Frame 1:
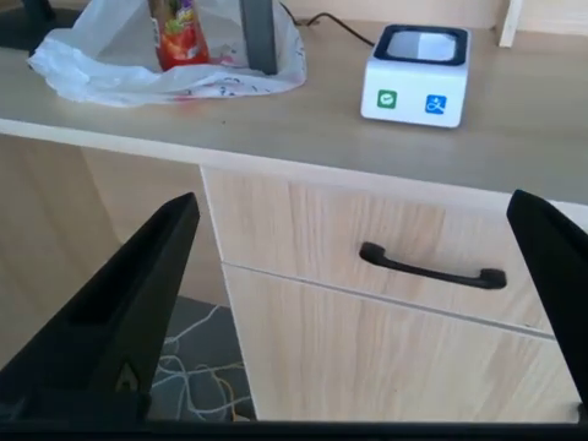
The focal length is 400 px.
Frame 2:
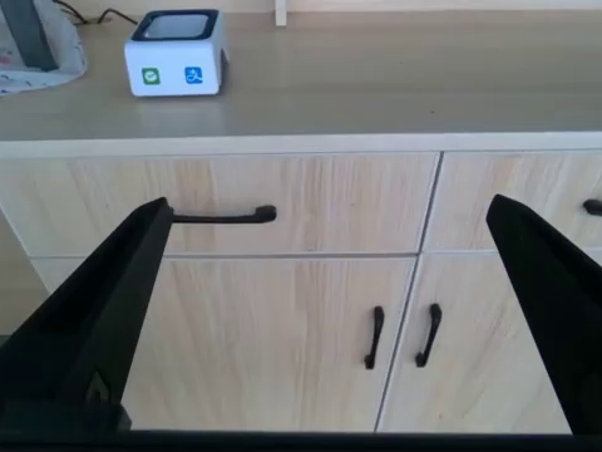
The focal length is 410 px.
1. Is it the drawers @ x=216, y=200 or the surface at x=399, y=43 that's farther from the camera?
The surface at x=399, y=43
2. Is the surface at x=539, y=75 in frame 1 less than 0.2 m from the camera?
No
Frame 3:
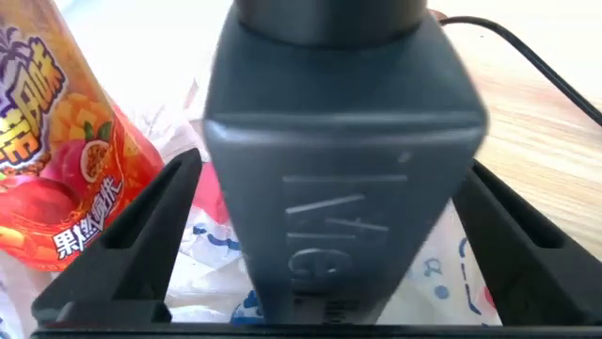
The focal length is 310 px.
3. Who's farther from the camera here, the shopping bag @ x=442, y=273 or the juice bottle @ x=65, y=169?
The shopping bag
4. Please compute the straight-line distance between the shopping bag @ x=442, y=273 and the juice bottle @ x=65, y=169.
Roughly 0.137 m
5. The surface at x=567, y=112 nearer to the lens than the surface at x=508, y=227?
No
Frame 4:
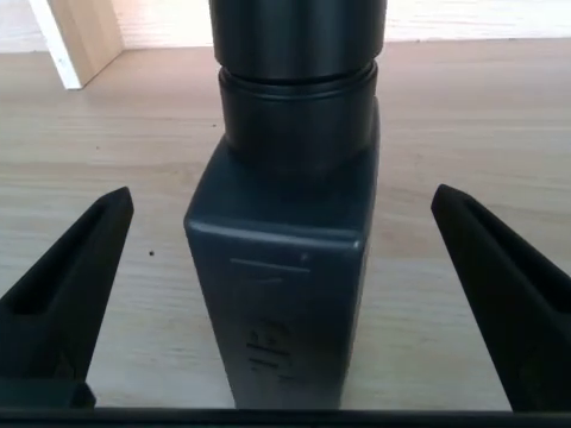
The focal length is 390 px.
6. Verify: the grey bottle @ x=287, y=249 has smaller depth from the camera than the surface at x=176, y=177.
Yes
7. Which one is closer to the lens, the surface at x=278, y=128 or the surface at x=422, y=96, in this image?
The surface at x=278, y=128
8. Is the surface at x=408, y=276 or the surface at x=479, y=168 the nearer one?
The surface at x=408, y=276
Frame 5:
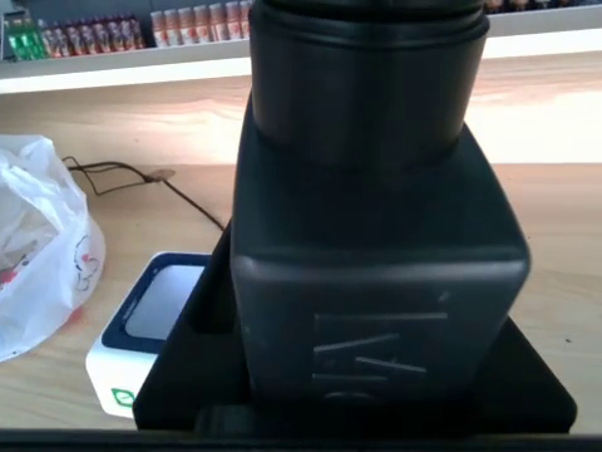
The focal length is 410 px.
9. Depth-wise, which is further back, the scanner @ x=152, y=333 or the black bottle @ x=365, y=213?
The scanner
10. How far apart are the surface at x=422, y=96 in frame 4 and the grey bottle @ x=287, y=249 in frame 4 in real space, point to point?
Roughly 0.255 m
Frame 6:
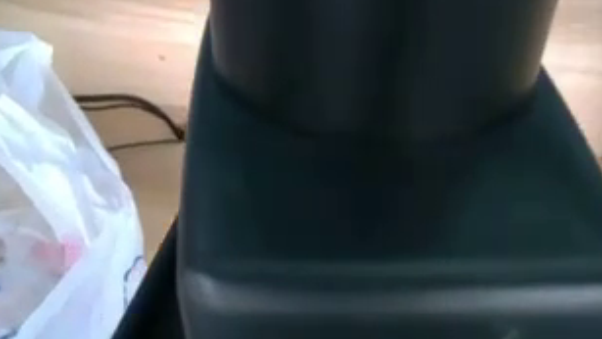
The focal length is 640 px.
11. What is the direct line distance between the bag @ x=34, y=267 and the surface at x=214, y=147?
Roughly 0.326 m
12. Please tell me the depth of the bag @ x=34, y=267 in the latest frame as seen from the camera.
Roughly 0.350 m
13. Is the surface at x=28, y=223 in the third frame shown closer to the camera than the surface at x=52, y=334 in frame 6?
Yes
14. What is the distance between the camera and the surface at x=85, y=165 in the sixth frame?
Roughly 0.338 m
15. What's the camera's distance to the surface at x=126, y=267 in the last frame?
Roughly 0.302 m
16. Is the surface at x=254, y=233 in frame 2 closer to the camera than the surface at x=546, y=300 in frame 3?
No
